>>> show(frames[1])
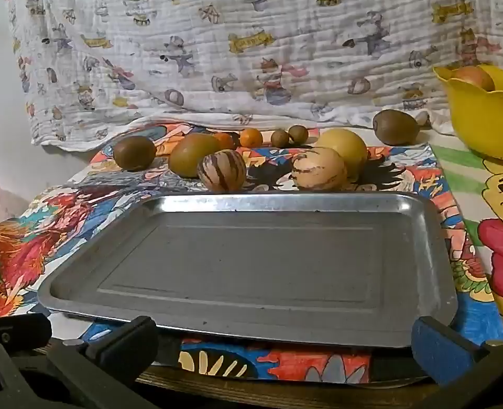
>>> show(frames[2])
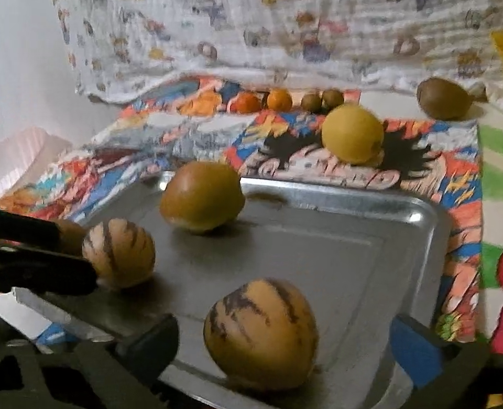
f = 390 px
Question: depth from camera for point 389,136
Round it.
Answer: I'd say 40 centimeters.

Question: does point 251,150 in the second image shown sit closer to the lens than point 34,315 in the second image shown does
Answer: No

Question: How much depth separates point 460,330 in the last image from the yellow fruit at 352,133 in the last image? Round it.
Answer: Roughly 17 centimeters farther from the camera.

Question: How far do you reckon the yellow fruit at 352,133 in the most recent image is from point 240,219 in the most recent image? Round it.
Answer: Best guess: 13 centimeters.

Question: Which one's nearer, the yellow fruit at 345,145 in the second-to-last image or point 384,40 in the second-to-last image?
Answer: The yellow fruit at 345,145 in the second-to-last image.

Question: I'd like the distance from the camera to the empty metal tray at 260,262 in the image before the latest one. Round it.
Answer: About 31 centimeters from the camera.

